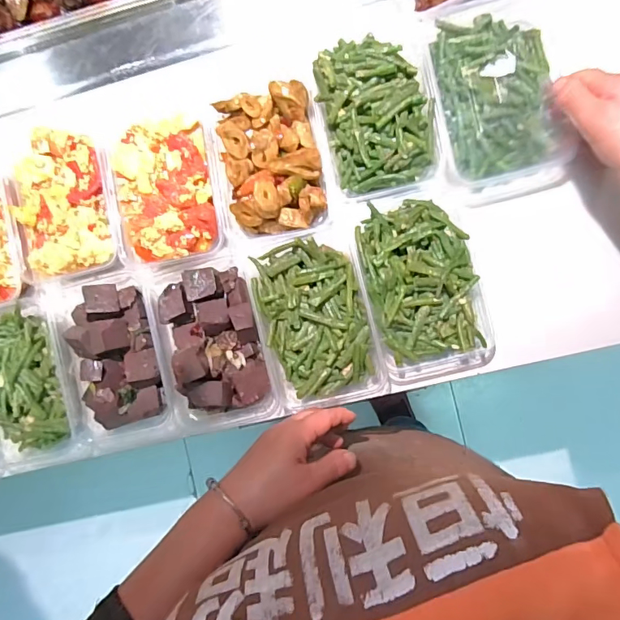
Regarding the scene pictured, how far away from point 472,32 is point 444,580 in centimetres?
46.8

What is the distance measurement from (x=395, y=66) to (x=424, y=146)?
0.076 meters

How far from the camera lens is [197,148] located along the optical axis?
475mm

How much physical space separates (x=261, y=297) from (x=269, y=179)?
0.117m

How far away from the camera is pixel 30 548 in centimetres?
143.7

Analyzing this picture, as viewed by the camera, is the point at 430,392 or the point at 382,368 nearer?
the point at 382,368

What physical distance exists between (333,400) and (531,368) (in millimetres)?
912

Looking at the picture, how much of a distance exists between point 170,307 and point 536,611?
40.4 cm

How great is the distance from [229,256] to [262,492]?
0.243 metres

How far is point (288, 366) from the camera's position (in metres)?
0.461

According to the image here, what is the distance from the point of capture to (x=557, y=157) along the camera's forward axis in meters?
0.435

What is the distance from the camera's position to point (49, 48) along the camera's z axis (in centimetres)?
52.6

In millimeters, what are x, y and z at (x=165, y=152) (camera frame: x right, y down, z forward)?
(-150, -163, 486)

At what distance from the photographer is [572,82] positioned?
15.89 inches

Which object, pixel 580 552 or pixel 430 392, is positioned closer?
pixel 580 552

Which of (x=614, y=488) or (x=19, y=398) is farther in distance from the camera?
(x=614, y=488)

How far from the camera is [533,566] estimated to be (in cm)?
19.2

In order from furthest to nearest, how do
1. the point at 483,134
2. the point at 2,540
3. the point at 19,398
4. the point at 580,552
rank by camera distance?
1. the point at 2,540
2. the point at 19,398
3. the point at 483,134
4. the point at 580,552

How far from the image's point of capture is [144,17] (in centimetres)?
52.6

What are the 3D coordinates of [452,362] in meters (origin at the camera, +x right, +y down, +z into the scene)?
(0.147, 0.054, 0.471)

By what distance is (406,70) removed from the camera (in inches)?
17.43

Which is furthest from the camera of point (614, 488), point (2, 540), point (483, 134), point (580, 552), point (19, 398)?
point (2, 540)

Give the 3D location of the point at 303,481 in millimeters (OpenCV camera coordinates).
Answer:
(-6, 146, 389)
